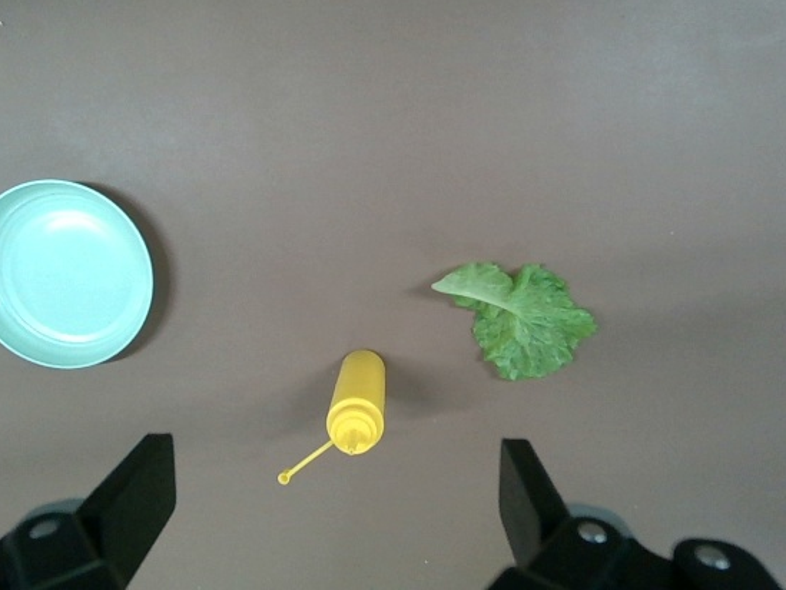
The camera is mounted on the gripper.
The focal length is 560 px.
Measuring each object's horizontal distance from the right edge of the image, which is closer, the green lettuce leaf or the yellow squeeze bottle at (357,404)? the green lettuce leaf
Would an arrow drawn from the gripper pointing away from the green lettuce leaf aim to the left or right? left
